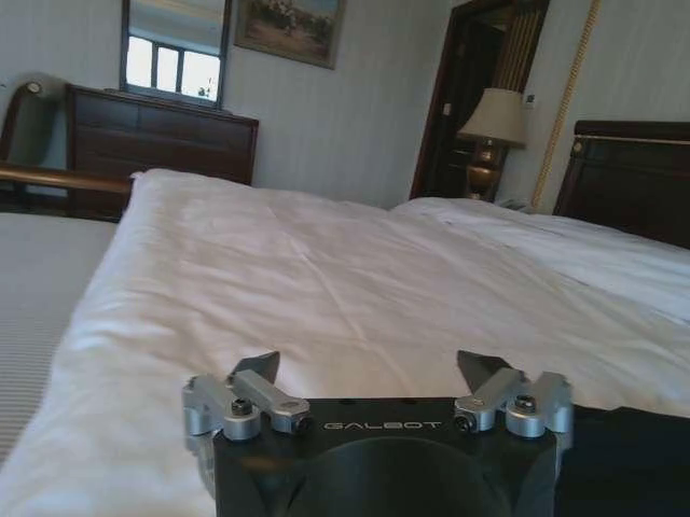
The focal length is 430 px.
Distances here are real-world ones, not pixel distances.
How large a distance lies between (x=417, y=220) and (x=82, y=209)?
219.8 centimetres

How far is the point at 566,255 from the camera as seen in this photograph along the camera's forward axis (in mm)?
1181

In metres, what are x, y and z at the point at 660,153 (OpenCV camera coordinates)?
(1.433, -0.508, 1.936)

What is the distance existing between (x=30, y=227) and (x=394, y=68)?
10.346ft

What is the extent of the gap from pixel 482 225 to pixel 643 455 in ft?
3.882

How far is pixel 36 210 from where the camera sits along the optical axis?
8.687 ft

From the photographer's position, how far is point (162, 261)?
2.122ft

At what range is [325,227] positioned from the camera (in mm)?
1084

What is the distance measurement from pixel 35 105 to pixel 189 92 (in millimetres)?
1011

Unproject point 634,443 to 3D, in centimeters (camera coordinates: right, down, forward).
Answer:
(26.6, 16.6, 39.2)

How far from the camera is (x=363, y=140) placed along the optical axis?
12.220ft

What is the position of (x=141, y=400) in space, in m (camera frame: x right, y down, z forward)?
(-0.163, 0.108, 0.335)

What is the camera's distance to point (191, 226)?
0.891 m

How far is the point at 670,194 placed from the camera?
1898 mm

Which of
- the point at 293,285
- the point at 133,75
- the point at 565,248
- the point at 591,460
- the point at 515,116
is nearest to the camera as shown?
the point at 591,460

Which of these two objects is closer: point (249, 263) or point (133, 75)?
point (249, 263)

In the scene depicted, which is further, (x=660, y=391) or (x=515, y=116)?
(x=515, y=116)

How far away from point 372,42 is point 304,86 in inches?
26.81

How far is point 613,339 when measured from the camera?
72.1 cm

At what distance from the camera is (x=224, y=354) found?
0.422m

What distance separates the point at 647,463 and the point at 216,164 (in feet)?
9.576

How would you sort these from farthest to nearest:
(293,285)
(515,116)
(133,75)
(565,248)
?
(133,75) → (515,116) → (565,248) → (293,285)

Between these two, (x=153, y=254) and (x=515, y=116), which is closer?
(x=153, y=254)
